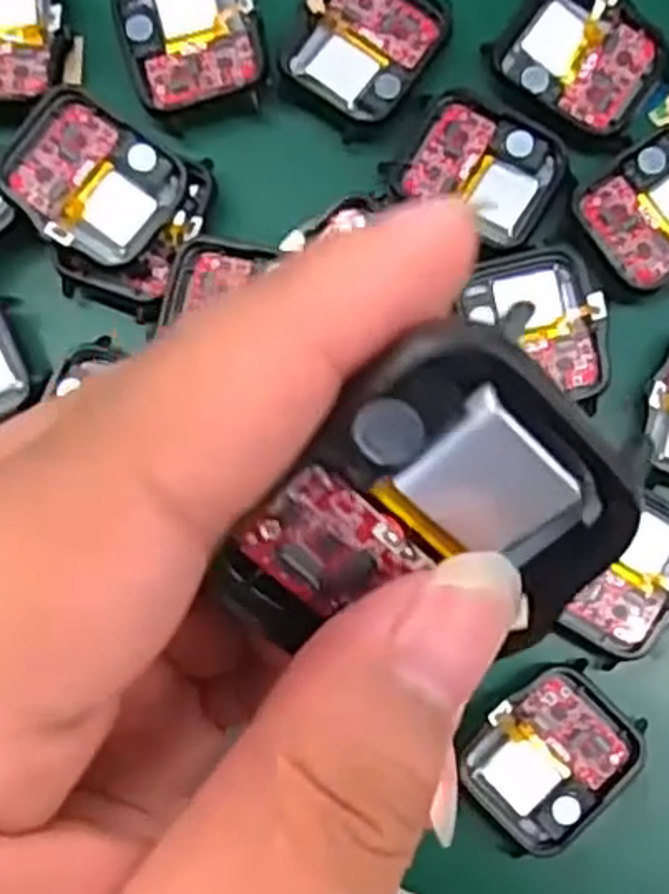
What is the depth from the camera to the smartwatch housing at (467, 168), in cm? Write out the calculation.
Edge pixels: (418, 134), (550, 210)
Actual span across the view ≈ 4.2 cm
Apparent span = √((550 - 418)² + (210 - 134)²) = 152 px
Focal length ≈ 940 px
Distance from the camera = focal length × actual span / apparent span = 940 × 4.2 / 152 = 26.0 cm
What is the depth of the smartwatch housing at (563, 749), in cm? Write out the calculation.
Edge pixels: (489, 819), (608, 700)
Actual span across the view ≈ 4.5 cm
Apparent span = √((608 - 489)² + (819 - 700)²) = 168 px
Distance from the camera = focal length × actual span / apparent span = 940 × 4.5 / 168 = 25.2 cm
